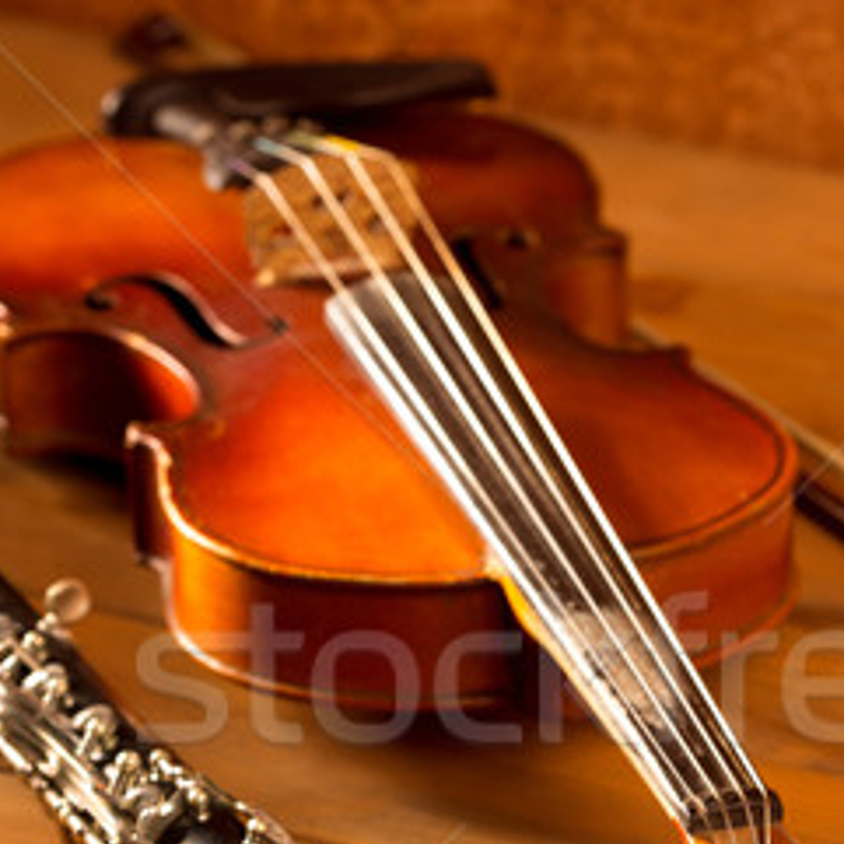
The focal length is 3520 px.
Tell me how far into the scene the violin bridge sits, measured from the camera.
Around 1020 millimeters.

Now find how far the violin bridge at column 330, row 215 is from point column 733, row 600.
Around 194 millimeters.

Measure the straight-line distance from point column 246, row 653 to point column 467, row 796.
Around 69 millimeters.

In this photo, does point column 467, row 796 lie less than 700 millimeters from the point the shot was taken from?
Nope.

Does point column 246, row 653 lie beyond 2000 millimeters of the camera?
Nope.

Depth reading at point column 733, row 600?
Around 911 millimeters.

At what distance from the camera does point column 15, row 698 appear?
Around 869 millimeters.

